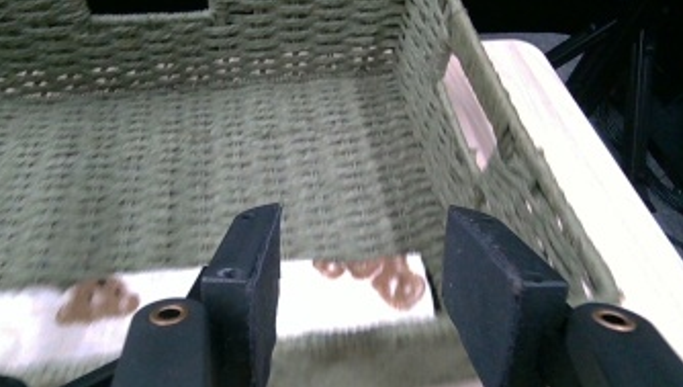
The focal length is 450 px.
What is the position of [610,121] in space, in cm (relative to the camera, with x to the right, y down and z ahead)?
(81.8, -21.8, 139.9)

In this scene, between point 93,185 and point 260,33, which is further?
point 260,33

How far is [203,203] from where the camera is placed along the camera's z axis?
1.001 ft

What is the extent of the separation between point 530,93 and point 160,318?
1.367ft

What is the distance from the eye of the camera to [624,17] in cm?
119.0

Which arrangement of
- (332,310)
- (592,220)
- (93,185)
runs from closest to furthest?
1. (332,310)
2. (93,185)
3. (592,220)

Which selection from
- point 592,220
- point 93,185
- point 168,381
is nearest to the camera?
point 168,381

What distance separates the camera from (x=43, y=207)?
29.1 centimetres

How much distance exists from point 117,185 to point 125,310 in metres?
0.10

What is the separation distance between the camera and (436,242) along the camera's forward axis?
302 millimetres

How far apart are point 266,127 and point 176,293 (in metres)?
0.15

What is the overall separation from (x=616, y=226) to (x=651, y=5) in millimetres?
1100

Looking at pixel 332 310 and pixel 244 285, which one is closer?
pixel 244 285

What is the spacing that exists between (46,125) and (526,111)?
1.299ft

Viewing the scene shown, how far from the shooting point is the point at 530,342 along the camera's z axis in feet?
0.24

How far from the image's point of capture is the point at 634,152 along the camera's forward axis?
47.06 inches

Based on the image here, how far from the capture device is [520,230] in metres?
0.22

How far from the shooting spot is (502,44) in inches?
17.92

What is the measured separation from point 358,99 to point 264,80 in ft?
0.27

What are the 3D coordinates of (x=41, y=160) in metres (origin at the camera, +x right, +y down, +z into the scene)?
(-0.219, -0.024, 0.312)

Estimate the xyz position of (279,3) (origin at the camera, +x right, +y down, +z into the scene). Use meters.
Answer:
(-0.045, -0.137, 0.322)

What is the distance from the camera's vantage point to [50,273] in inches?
10.42

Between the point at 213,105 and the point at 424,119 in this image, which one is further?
the point at 213,105
